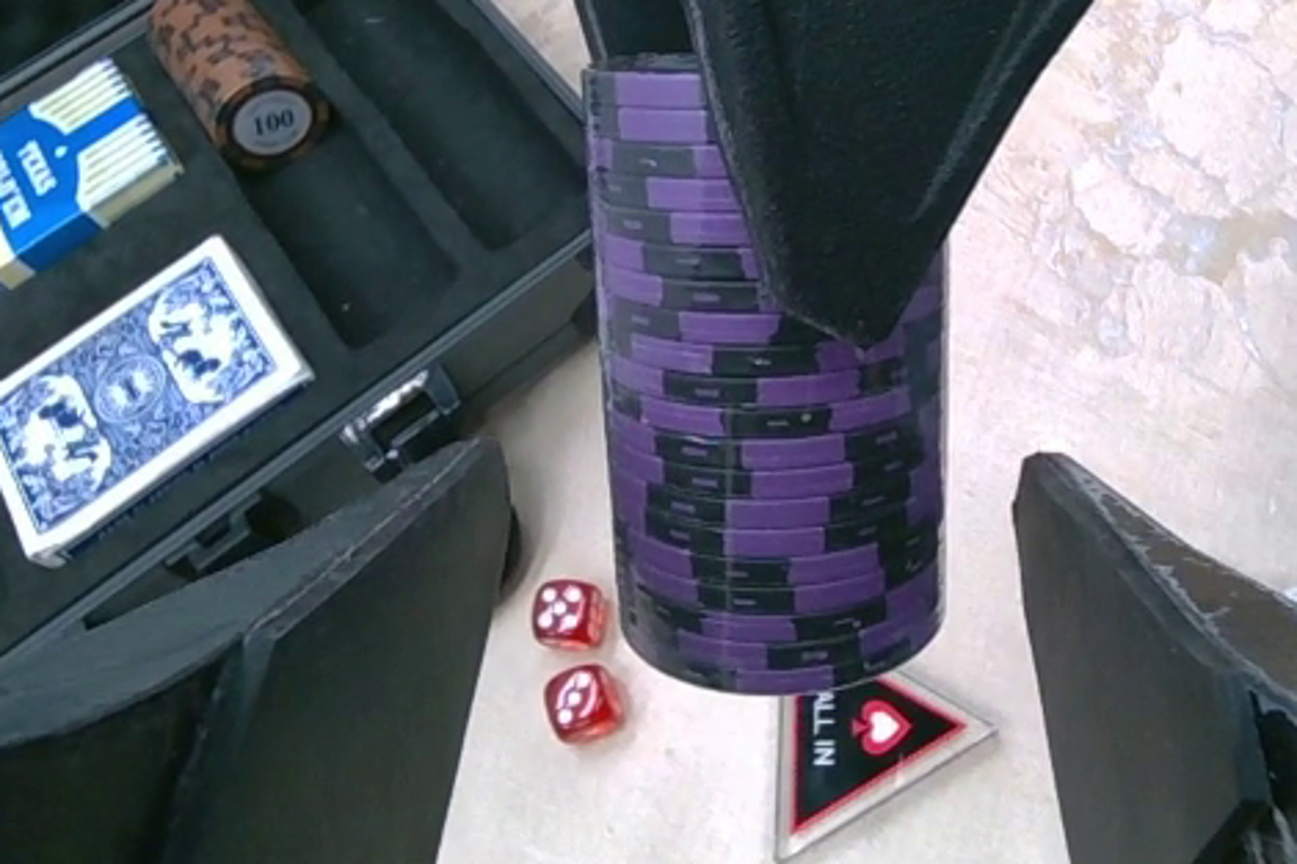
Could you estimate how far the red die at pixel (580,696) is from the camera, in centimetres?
34.1 cm or so.

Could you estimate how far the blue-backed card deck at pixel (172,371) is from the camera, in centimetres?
36.3 cm or so.

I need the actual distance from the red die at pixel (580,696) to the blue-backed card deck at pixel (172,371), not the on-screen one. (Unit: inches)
Roughly 6.3 in in a straight line.

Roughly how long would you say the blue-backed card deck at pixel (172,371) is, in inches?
close to 3.6 in

